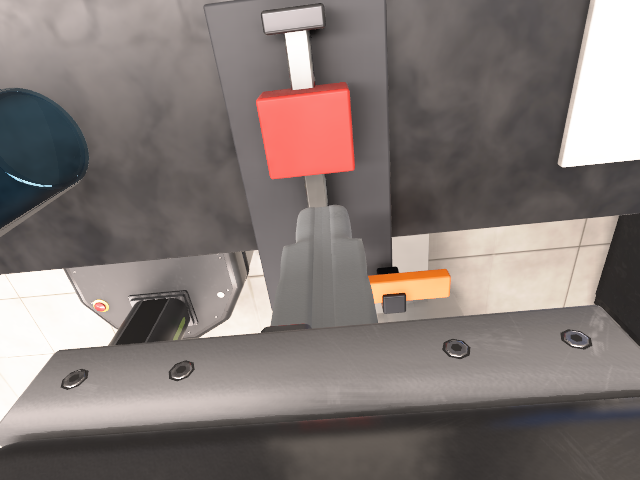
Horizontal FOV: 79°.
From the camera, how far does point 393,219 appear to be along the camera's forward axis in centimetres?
31.4

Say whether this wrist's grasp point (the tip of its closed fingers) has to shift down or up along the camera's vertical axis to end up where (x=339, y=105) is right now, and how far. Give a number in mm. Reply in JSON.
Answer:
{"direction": "up", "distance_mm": 73}

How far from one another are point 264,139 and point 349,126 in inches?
2.05

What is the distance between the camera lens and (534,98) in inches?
10.50

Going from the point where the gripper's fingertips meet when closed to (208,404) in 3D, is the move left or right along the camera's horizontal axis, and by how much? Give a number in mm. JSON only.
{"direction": "left", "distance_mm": 21}

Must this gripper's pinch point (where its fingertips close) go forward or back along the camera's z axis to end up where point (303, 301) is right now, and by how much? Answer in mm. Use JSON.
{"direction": "back", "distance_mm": 59}

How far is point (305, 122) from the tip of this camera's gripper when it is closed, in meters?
0.093

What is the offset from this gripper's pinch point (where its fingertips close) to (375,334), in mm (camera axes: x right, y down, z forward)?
(9, 24, -89)

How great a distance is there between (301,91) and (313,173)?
49 millimetres

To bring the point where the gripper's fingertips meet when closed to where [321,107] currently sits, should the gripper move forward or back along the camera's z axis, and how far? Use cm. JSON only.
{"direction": "forward", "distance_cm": 6.2}

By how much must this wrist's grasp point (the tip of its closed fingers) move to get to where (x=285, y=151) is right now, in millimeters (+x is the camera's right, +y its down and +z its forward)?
(-23, -49, 75)

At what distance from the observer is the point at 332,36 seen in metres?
0.239

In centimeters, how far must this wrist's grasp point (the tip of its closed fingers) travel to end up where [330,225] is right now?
2.2

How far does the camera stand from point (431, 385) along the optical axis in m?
0.063

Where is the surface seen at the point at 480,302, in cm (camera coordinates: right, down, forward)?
(62.4, 24.3, 150.1)

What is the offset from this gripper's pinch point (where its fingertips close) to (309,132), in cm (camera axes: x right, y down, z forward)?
(-0.8, -5.9, 6.9)

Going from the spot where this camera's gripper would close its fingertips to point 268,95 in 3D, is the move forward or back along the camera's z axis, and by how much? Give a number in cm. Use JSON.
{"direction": "forward", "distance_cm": 6.7}

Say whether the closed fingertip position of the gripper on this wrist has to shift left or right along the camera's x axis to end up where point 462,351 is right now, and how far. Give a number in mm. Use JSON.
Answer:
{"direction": "right", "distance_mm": 23}

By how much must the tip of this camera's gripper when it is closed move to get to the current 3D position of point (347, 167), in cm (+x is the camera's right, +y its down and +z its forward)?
(1.5, -4.0, 8.0)

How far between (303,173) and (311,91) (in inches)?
1.94
